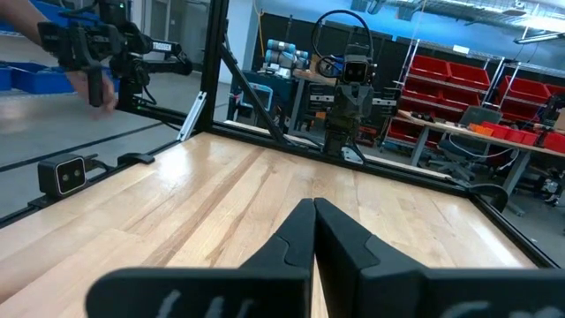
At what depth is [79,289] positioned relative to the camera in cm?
26.5

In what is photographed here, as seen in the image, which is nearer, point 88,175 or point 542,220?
point 88,175

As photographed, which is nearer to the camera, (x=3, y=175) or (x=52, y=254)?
(x=52, y=254)

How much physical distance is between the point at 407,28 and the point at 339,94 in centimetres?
461.9

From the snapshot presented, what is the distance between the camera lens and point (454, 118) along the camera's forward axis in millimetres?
3662

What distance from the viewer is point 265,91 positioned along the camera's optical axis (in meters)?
2.722

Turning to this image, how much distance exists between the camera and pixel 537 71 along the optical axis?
142.60 inches

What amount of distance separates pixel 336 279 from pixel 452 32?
17.404 ft

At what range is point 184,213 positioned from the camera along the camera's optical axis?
1.357 ft

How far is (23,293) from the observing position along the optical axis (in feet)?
0.822

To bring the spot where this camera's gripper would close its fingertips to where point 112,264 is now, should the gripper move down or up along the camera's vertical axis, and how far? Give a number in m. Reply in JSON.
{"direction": "down", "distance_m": 0.091}

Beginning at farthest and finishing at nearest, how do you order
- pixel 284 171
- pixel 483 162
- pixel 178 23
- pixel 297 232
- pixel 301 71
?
pixel 178 23
pixel 483 162
pixel 301 71
pixel 284 171
pixel 297 232

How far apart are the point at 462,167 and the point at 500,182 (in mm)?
466

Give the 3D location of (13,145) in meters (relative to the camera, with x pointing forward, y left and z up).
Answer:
(2.359, 2.249, 0.132)

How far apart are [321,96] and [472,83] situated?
12.647ft

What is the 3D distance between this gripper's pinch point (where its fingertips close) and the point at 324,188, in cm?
50.2

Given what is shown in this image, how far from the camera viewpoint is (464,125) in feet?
10.872

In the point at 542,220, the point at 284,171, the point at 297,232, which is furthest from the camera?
the point at 542,220

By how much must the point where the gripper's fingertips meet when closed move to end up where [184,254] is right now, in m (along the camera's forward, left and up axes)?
(0.227, 0.128, -0.092)

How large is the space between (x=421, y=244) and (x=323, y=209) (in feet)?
1.480

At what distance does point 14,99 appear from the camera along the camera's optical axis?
130.64 inches

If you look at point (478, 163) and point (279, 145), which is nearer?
point (279, 145)

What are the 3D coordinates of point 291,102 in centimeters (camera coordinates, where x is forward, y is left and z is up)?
(294.4, -8.1, 59.8)

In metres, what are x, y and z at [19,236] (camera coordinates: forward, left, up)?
(0.310, 0.288, -0.082)

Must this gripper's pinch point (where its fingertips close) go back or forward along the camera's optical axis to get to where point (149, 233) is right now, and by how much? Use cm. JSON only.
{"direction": "forward", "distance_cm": 24.9}

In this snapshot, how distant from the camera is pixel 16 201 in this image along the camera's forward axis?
167.9 cm

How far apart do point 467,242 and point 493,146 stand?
3.735 metres
